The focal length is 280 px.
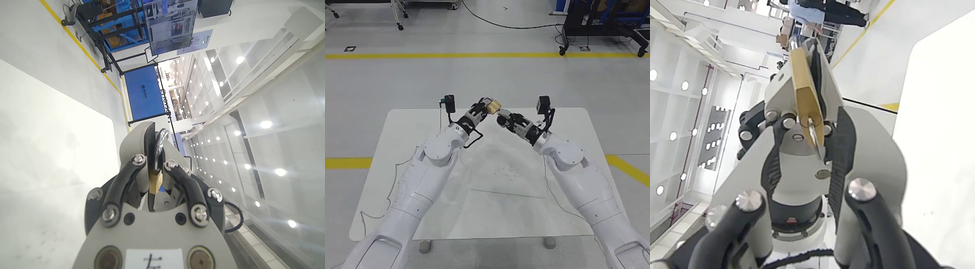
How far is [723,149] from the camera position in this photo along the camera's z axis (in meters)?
8.625

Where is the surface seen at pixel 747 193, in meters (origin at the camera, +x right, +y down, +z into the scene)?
(-0.023, 0.021, 0.101)

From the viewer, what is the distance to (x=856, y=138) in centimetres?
12.1

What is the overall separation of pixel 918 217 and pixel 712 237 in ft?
1.593

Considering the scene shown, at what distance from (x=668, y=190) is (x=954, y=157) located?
27.181 feet

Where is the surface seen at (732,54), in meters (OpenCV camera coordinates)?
(-2.110, -2.216, 7.299)

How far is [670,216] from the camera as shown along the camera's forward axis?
752.4 centimetres

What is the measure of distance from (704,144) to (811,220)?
27.350 feet

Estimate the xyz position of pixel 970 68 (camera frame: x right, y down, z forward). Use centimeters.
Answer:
(25.1, -10.5, 44.7)

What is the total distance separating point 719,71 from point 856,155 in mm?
8454

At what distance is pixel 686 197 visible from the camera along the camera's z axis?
8072mm

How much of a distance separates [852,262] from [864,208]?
0.023 metres

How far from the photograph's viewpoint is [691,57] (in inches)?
274.92

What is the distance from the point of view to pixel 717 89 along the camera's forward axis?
795.1 cm

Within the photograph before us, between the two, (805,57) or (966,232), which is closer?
(805,57)

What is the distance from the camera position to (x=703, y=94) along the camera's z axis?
25.287 ft

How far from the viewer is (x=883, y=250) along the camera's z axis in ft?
0.276

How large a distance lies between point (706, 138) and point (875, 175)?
27.818ft

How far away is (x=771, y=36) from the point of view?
6.036 metres
